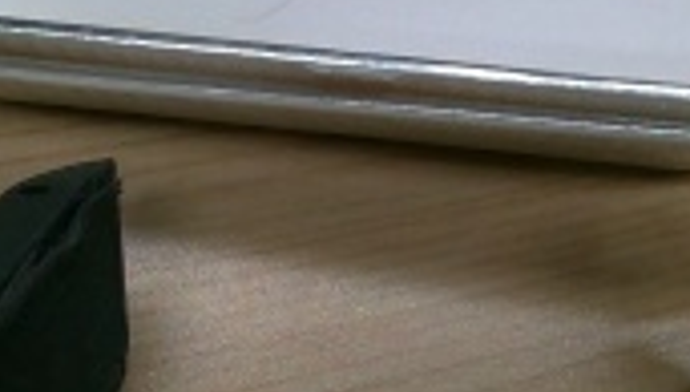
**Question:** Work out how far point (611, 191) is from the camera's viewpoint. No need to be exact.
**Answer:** 12 cm

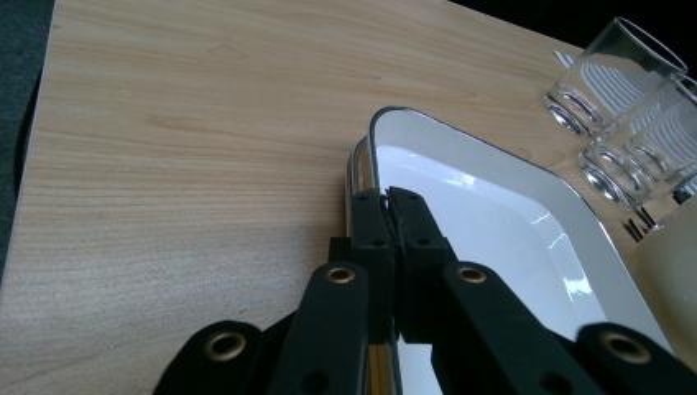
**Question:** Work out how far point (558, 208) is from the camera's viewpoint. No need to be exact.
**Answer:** 22 cm

